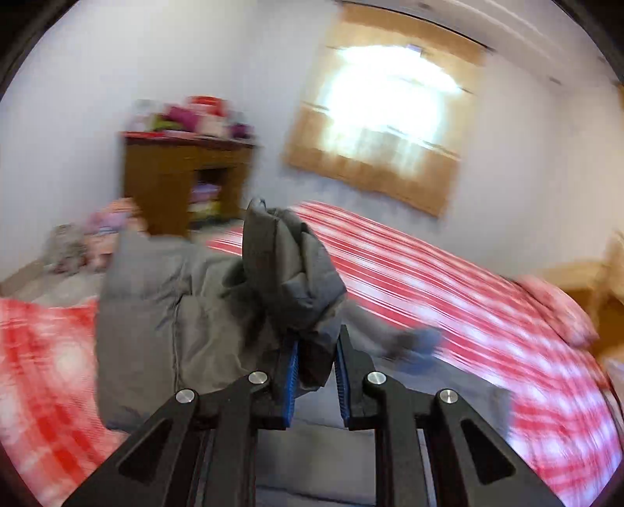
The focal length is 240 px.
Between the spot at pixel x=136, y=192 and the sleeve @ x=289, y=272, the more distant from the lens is the spot at pixel x=136, y=192.
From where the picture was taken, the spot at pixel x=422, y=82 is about 1.4 m away.
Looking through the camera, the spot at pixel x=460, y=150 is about 1.5 m away.
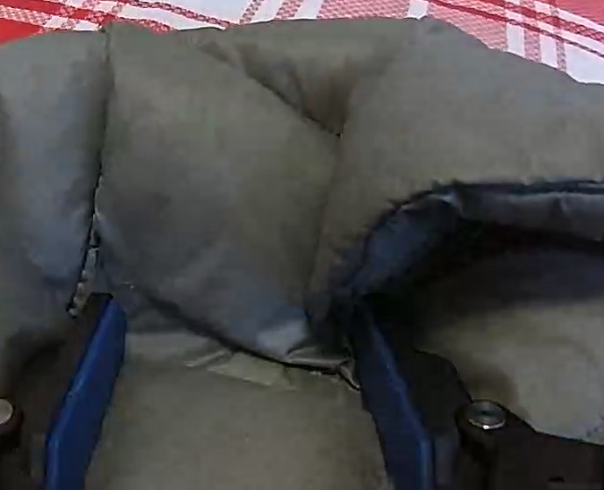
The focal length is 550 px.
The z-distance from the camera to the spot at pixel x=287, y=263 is 0.1 m.
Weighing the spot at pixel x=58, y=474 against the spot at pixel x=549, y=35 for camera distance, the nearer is the spot at pixel x=58, y=474.
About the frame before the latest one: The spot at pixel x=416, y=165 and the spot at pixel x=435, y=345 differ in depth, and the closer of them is the spot at pixel x=435, y=345.
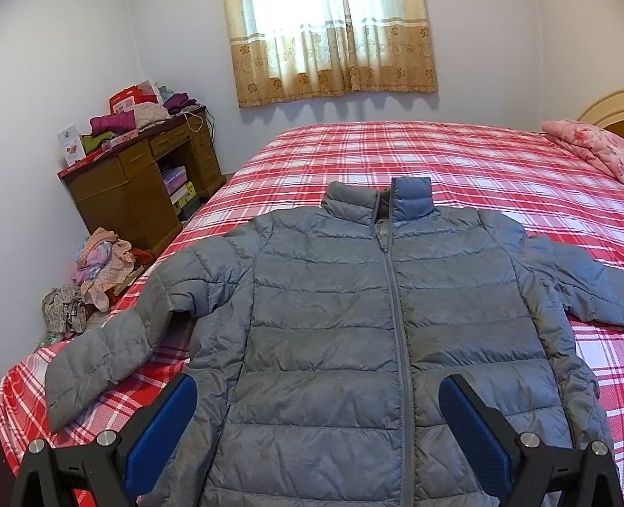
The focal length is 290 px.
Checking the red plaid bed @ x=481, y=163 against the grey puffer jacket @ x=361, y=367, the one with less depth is the grey puffer jacket.
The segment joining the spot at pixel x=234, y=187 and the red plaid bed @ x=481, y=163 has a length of 0.7 m.
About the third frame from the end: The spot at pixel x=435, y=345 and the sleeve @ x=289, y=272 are 0.3 m apart.
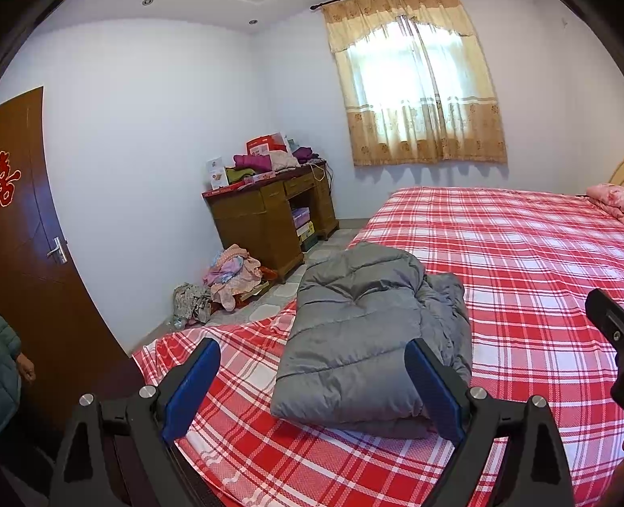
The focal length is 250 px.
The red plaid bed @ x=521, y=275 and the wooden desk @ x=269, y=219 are 1.5 m apart.
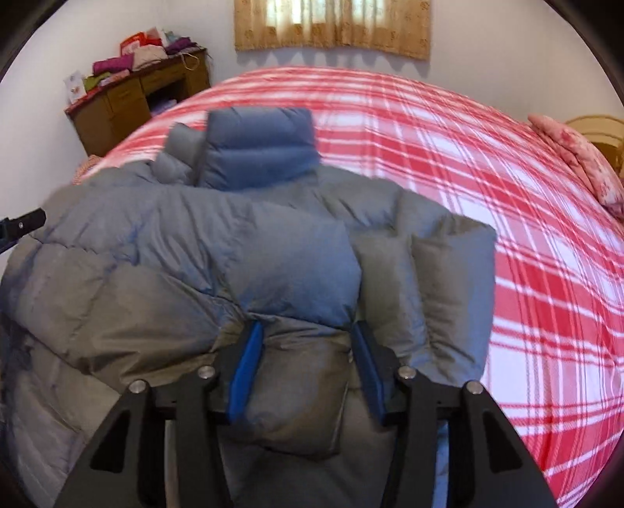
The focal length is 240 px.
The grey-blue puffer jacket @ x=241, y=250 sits 0.1 m from the camera.
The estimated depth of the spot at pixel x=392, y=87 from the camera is 0.5 m.
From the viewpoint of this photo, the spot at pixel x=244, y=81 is 0.6 m away.
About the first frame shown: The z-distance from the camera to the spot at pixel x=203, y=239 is 1.7 m.
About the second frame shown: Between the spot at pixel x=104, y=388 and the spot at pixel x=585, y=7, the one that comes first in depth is the spot at pixel x=104, y=388.
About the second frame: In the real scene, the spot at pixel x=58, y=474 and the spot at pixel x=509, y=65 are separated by 0.1 m, point to point.
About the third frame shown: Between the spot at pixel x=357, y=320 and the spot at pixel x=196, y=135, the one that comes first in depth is the spot at pixel x=357, y=320.
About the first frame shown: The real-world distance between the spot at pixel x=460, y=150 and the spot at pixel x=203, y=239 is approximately 2.2 m.
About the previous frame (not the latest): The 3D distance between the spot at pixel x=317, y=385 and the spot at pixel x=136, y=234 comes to 1.6 m.
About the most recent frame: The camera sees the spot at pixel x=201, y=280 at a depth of 0.1 m.
